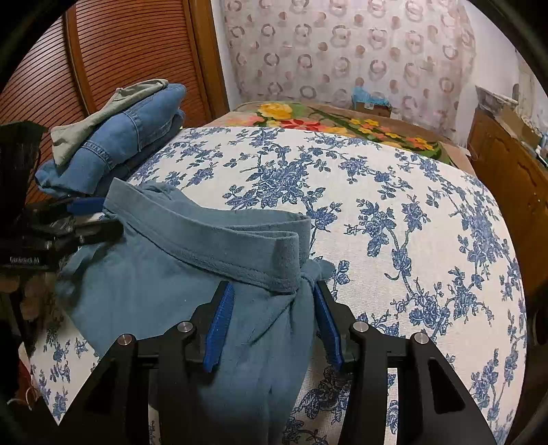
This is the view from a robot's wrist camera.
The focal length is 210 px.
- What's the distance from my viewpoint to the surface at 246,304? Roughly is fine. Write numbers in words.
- one hundred twenty-five millimetres
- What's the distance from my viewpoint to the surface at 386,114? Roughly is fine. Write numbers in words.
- one thousand three hundred forty-three millimetres
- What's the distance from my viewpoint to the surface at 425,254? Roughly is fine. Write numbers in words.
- one hundred fifty-nine millimetres
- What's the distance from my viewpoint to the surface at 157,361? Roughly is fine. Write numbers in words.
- sixty-three millimetres
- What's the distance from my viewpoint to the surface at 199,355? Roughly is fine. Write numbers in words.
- sixty-four millimetres
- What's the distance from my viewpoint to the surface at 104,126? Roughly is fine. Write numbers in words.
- two hundred twenty millimetres
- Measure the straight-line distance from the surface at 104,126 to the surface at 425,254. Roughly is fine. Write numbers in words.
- four hundred thirty-seven millimetres
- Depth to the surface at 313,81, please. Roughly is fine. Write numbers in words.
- one thousand five hundred fifty-eight millimetres
